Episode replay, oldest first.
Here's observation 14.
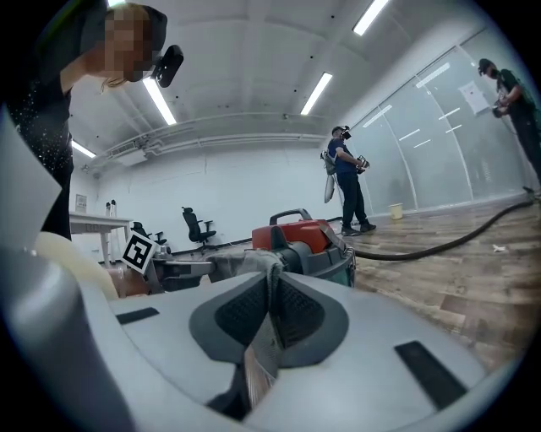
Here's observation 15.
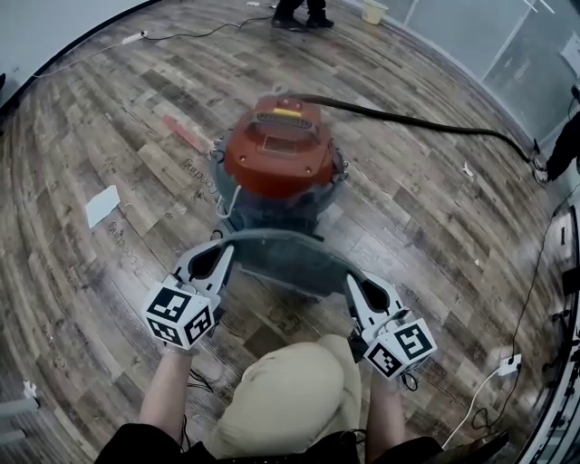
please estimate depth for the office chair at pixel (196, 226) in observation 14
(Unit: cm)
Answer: 276 cm
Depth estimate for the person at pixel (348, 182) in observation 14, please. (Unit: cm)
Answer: 163 cm
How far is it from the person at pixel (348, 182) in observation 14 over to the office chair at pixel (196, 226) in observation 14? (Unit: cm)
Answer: 318 cm
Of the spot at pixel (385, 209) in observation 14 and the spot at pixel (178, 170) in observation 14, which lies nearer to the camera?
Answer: the spot at pixel (385, 209) in observation 14
